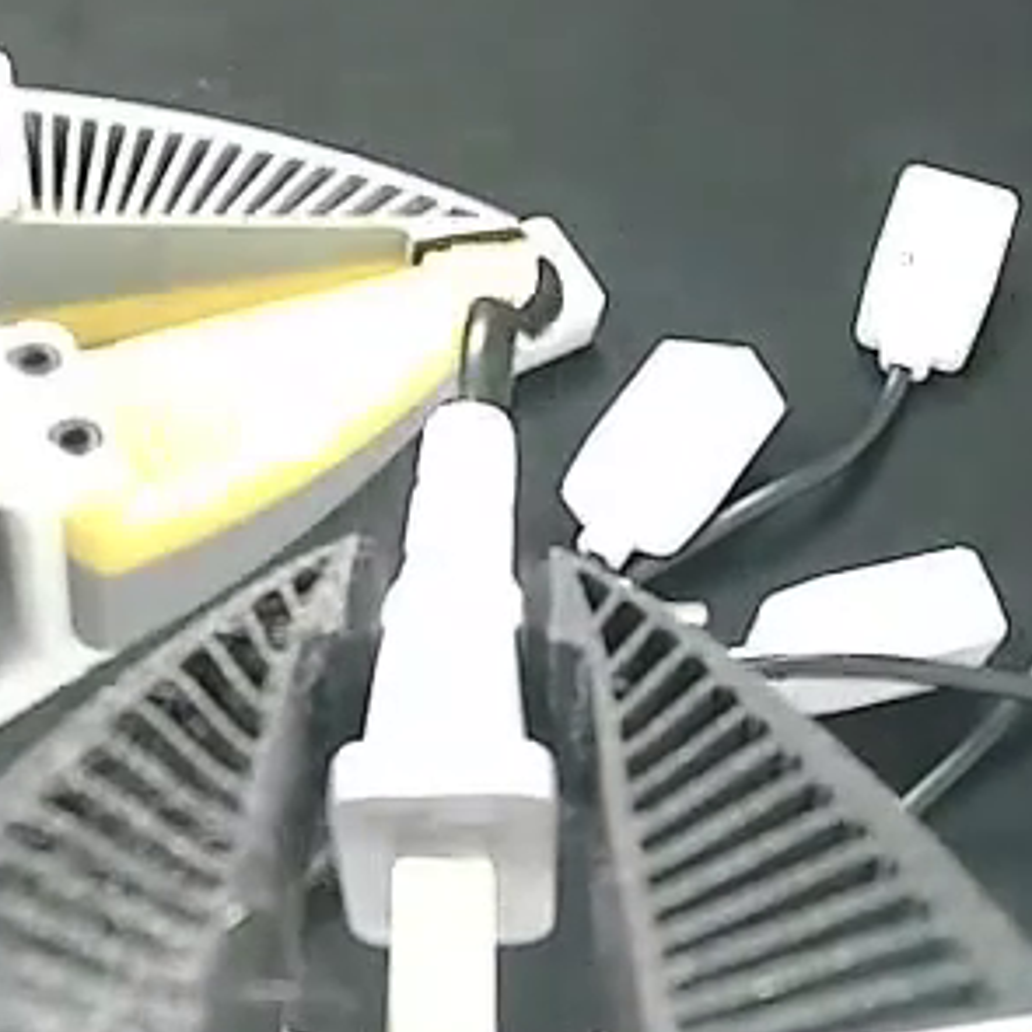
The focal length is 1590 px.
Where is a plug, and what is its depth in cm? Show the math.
Location: (949, 229)
Opposite edges: (876, 256), (993, 294)
Span in the image = sqrt((993 - 876)^2 + (294 - 256)^2) = 123 px
True span ≈ 2.9 cm
Distance = focal length * true span / span in the image = 1590 * 2.9 / 123 = 37.5 cm
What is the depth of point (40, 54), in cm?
42.1
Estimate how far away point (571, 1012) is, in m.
0.295
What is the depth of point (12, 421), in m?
0.155
